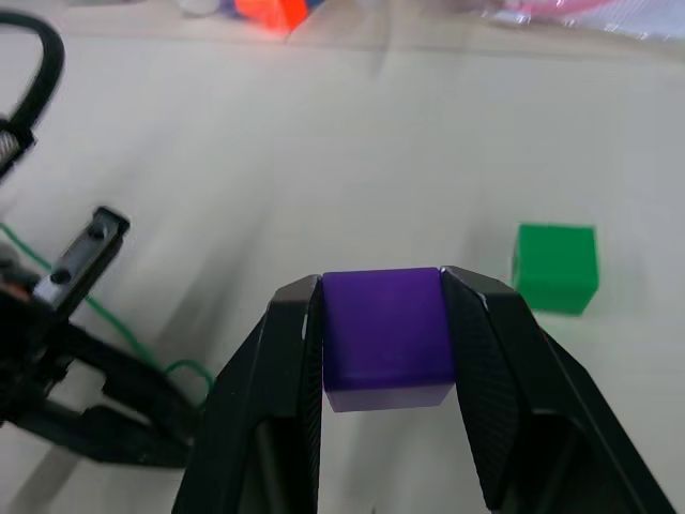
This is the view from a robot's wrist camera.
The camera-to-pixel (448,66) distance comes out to 300 millimetres.
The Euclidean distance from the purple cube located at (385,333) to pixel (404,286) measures 12 millimetres.
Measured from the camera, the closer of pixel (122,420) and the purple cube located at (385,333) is the purple cube located at (385,333).
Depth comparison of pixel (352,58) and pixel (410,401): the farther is pixel (352,58).
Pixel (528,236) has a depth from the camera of 174 millimetres.
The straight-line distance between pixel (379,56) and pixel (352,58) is 21 millimetres.
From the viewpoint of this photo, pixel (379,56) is 324 millimetres away.
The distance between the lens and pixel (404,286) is 97 millimetres.
